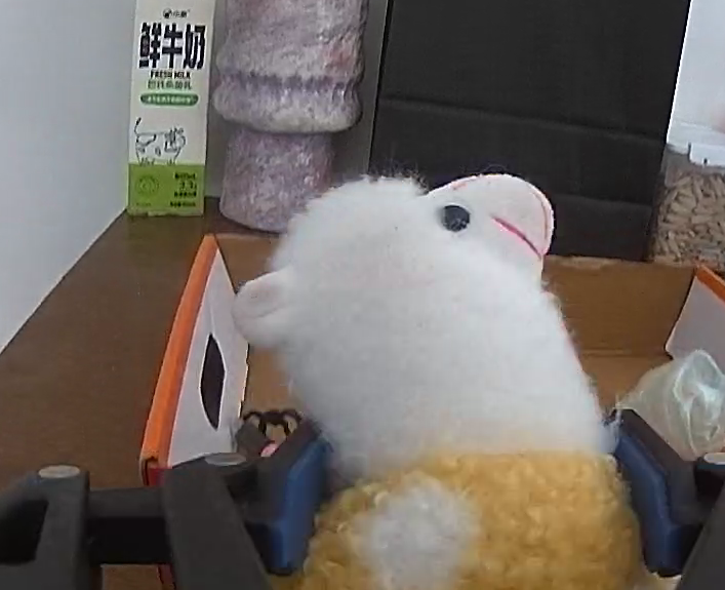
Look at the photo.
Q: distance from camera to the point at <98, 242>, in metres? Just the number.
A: 0.619
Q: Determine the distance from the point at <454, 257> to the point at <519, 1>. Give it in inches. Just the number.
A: 20.7
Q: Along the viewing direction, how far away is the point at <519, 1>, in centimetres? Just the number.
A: 59.5
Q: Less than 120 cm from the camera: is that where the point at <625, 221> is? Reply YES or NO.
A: YES.
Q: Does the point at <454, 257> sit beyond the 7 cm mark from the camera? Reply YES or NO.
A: YES.
